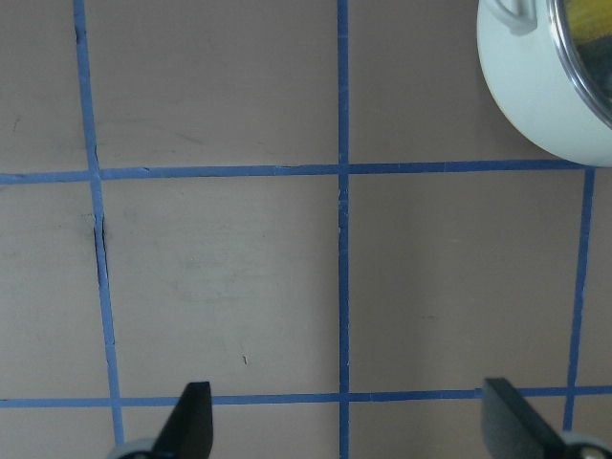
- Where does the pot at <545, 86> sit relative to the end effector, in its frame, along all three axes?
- 15.3 cm right; 14.2 cm up; 16.2 cm forward
